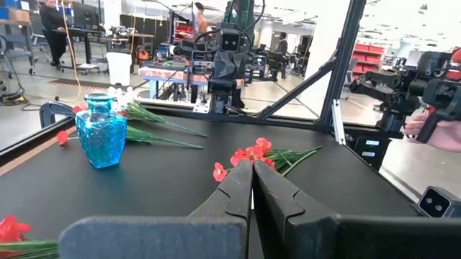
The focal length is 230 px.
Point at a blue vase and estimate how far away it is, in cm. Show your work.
Pixel: (101, 124)
Opposite edges: (92, 94), (112, 164)
Size in the image = sqrt((112 - 92)**2 + (164 - 94)**2) = 73 px
Actual size ~ 13.4 cm
Distance = focal length * actual size / size in the image = 230 * 13.4 / 73 = 42.2 cm
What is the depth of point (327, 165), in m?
0.542
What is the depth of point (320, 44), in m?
3.818
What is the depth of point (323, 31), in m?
3.757
